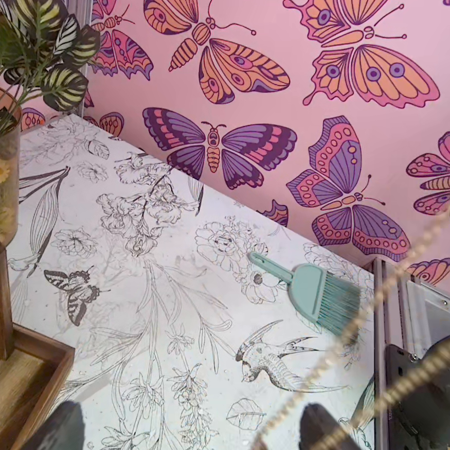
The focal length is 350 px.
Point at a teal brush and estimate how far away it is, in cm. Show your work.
Location: (324, 295)
Edges: (249, 258), (355, 315)
Apparent span = √((355 − 249)² + (315 − 258)²) = 120 px
Real span ≈ 18.6 cm
Depth = focal length × real span ÷ apparent span = 350 × 18.6 ÷ 120 = 54.3 cm
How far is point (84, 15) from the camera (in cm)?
69.9
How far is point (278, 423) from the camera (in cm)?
40.2
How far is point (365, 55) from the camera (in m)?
0.547
